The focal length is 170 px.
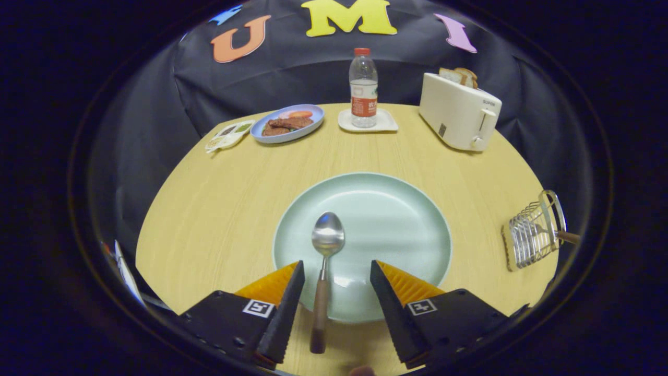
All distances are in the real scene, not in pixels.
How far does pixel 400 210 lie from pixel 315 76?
0.624m

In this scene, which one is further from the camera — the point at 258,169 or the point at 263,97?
the point at 263,97

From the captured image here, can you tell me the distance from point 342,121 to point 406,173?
23.4 centimetres

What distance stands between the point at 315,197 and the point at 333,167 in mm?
90

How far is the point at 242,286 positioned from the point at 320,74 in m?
0.731

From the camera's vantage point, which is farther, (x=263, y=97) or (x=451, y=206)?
(x=263, y=97)

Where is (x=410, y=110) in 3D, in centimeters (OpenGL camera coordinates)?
(23.7, 30.5, -45.9)

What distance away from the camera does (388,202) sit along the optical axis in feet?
0.731

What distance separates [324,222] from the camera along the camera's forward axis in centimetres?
20.3

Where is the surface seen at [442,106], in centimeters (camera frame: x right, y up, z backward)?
(23.0, 21.6, -27.3)

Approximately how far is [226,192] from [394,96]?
668 mm

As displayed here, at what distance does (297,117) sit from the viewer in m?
0.402

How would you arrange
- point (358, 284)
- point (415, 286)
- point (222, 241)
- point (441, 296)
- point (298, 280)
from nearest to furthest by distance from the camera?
point (441, 296) → point (415, 286) → point (298, 280) → point (358, 284) → point (222, 241)

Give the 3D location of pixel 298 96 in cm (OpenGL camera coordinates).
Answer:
(-16.5, 43.9, -56.4)

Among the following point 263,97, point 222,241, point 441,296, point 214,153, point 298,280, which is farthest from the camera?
point 263,97

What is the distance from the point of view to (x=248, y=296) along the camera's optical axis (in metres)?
0.073

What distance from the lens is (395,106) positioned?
47.9 centimetres

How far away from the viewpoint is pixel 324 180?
0.227 m

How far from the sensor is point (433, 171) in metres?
0.268

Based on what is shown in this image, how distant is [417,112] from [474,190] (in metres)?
0.373

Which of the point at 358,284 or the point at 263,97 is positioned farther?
the point at 263,97

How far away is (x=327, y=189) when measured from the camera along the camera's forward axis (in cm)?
23.0

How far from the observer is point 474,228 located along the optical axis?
183 mm
